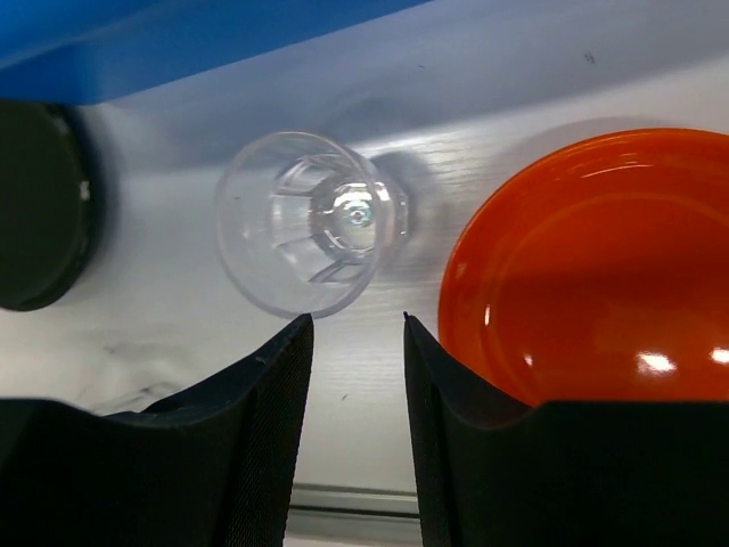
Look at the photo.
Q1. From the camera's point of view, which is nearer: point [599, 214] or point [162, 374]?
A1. point [599, 214]

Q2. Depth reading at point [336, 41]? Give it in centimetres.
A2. 20.5cm

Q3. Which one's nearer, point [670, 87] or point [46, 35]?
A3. point [46, 35]

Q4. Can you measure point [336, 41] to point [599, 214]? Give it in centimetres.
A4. 13.9cm

